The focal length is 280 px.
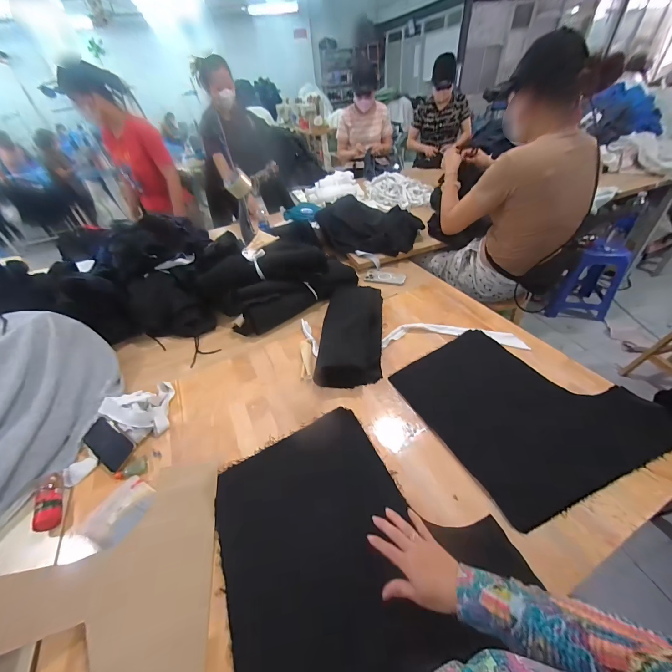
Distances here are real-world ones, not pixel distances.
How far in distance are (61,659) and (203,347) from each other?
0.676 meters

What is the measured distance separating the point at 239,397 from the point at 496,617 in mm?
640

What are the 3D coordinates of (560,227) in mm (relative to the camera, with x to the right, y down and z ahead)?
(723, -349, 917)

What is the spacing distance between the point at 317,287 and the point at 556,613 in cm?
91.3

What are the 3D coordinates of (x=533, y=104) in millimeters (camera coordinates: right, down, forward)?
(599, -702, 861)

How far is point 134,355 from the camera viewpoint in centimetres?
90.9

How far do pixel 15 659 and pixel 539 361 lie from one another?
115.3 cm

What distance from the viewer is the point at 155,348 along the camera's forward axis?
937 millimetres

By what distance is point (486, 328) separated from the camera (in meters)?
0.872

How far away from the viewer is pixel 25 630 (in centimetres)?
41.9

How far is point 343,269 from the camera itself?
3.515 feet

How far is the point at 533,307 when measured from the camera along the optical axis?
1.893 m

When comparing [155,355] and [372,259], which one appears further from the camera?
[372,259]

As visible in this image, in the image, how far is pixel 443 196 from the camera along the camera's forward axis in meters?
1.106

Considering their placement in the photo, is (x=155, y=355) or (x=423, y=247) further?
(x=423, y=247)

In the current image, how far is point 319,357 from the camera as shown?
77.7cm

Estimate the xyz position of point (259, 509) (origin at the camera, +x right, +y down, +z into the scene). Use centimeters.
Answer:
(-14.6, 33.0, 54.1)

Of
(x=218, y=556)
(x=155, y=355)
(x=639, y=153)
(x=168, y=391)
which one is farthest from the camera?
(x=639, y=153)

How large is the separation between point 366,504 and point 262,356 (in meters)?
0.500

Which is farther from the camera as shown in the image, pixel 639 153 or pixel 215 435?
pixel 639 153

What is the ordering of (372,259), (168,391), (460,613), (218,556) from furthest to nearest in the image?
(372,259), (168,391), (218,556), (460,613)

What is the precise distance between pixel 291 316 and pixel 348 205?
71.9cm

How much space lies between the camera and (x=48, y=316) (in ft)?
2.576
